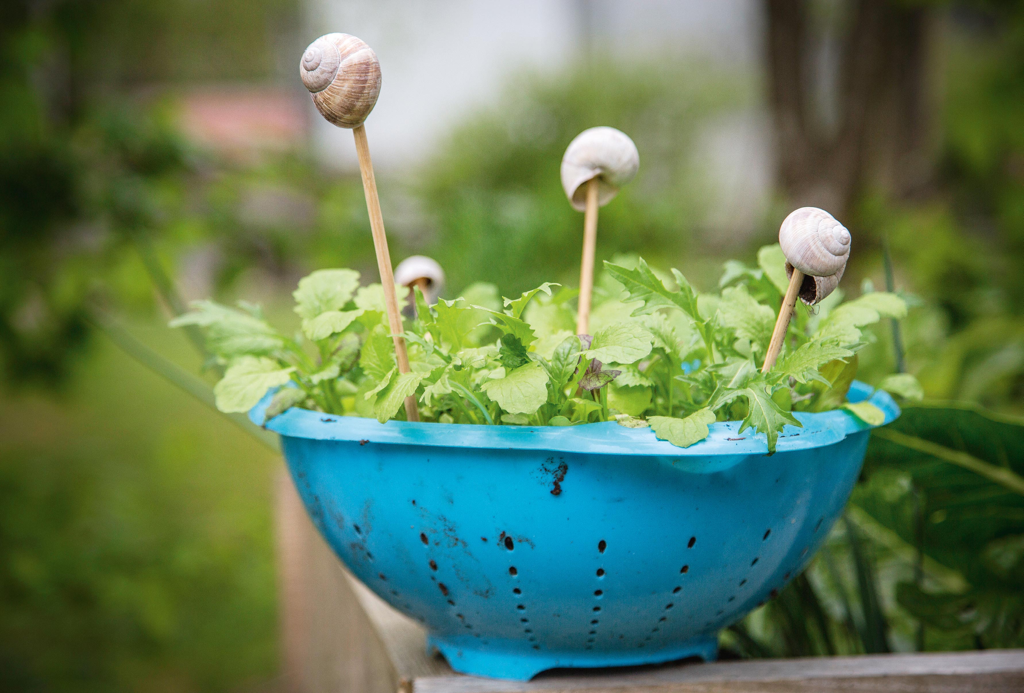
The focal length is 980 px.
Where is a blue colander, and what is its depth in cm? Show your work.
Position in the image: (572, 526)
Endpoints: (316, 526), (828, 526)
Span in pixels = 828 − 316 = 512 px
Real span ≈ 23.4 cm
Distance from the camera = focal length × real span / span in pixels = 980 × 23.4 / 512 = 44.8 cm
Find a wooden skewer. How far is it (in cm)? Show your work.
Position in the image: (383, 260)
Endpoints: (358, 125), (414, 420)
Span in pixels = √((414 − 358)² + (420 − 125)²) = 300 px
Real span ≈ 13.6 cm
Distance from the camera = focal length × real span / span in pixels = 980 × 13.6 / 300 = 44.4 cm
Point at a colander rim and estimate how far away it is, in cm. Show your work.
Position in the image: (582, 432)
Endpoints: (254, 422), (899, 411)
Span in pixels = √((899 − 254)² + (422 − 411)²) = 645 px
Real span ≈ 28.0 cm
Distance from the camera = focal length × real span / span in pixels = 980 × 28.0 / 645 = 42.5 cm
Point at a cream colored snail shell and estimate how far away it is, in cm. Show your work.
Position in the image: (814, 251)
Endpoints: (807, 207), (822, 298)
Span in pixels = √((822 − 807)² + (298 − 207)²) = 92 px
Real span ≈ 3.8 cm
Distance from the camera = focal length × real span / span in pixels = 980 × 3.8 / 92 = 40.5 cm
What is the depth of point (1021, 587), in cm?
64.4
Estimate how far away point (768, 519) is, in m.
0.450
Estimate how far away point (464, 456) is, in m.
0.434
